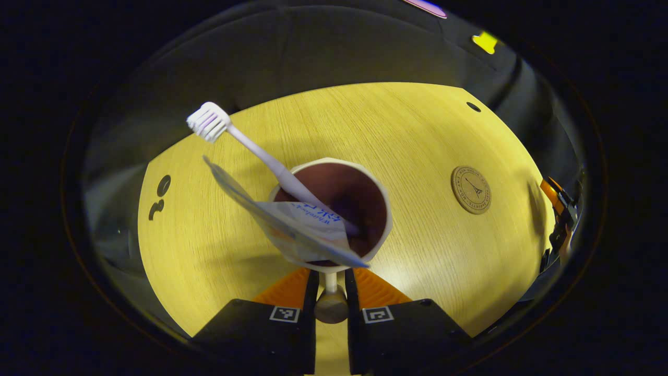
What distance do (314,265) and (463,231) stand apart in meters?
0.206

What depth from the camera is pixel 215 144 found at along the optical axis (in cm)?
23.5

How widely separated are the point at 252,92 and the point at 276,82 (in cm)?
4.7

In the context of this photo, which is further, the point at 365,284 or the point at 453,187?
the point at 453,187

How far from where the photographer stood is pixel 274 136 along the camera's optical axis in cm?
23.5

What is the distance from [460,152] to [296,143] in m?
0.274

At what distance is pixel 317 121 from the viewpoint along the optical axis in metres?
0.246

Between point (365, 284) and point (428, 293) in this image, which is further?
point (428, 293)

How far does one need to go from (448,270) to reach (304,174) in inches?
8.20

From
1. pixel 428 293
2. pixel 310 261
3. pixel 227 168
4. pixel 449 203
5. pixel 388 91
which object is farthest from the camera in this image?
pixel 388 91

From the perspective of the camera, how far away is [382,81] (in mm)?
294

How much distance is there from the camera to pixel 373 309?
6.3cm

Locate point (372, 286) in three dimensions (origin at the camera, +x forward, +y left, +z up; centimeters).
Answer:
(9.4, -2.6, -7.1)

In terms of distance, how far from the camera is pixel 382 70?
0.254 metres

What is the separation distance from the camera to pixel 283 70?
0.198m

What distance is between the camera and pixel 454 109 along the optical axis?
274mm

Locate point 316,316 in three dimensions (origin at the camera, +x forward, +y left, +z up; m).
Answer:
(0.071, 0.010, -0.080)
